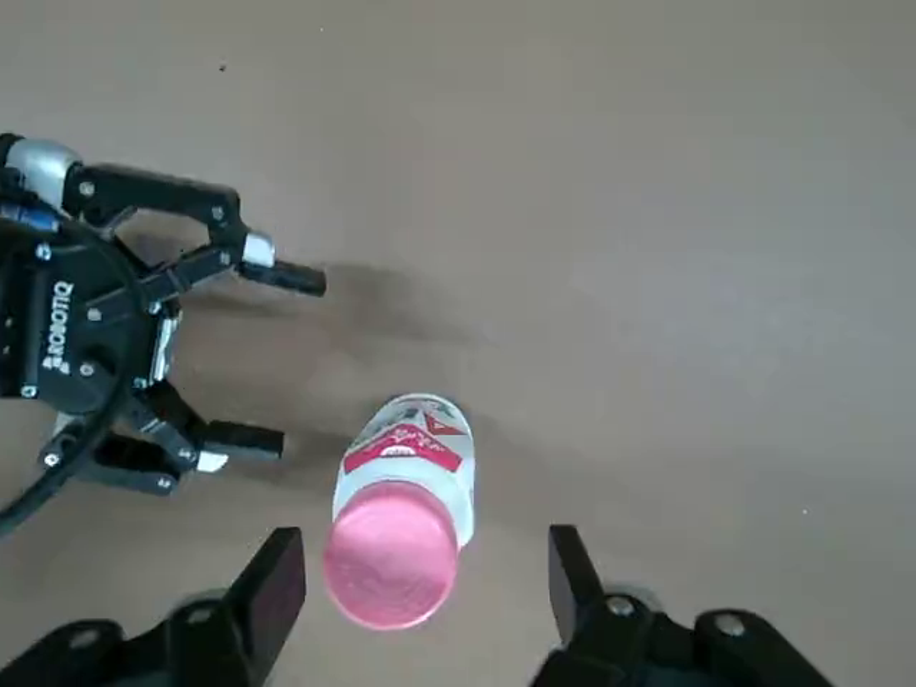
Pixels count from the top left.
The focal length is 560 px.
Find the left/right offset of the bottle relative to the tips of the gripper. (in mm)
Left by 7 millimetres
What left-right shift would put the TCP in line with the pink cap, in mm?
Left by 9 millimetres
